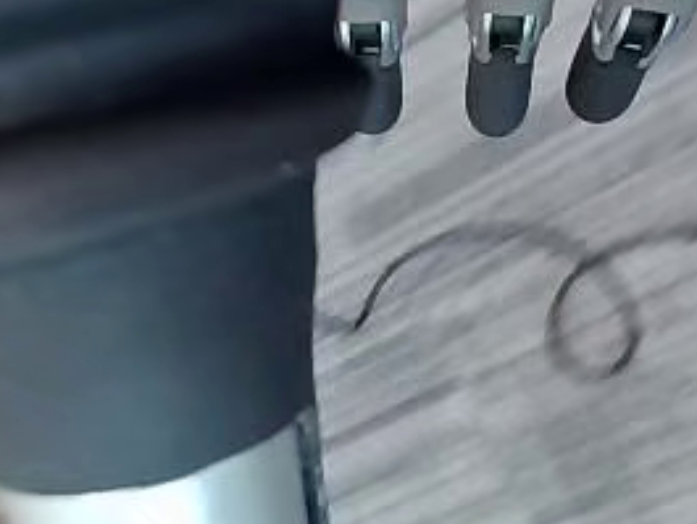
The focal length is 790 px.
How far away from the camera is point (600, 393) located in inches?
22.61

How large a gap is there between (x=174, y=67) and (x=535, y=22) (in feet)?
0.398

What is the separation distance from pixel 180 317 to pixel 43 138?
1.8 centimetres

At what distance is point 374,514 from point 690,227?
1.090ft

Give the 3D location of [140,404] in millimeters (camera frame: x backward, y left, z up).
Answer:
(-69, 18, -12)

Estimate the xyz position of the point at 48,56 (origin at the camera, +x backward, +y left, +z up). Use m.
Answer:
(-0.052, 0.019, 0.013)

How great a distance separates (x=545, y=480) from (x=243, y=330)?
557mm

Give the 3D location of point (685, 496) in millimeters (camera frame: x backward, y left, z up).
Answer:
(-538, -240, -166)

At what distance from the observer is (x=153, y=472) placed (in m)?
0.072

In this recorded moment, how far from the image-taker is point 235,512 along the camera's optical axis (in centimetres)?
7.6

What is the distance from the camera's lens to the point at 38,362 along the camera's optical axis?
0.221 ft

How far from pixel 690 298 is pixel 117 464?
560 millimetres

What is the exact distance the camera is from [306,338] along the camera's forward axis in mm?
84

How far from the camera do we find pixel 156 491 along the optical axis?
0.240ft

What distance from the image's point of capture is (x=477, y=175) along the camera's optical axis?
2.121 feet

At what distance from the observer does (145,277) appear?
0.204ft

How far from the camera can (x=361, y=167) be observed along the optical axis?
69.2 centimetres

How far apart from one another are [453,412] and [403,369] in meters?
0.055
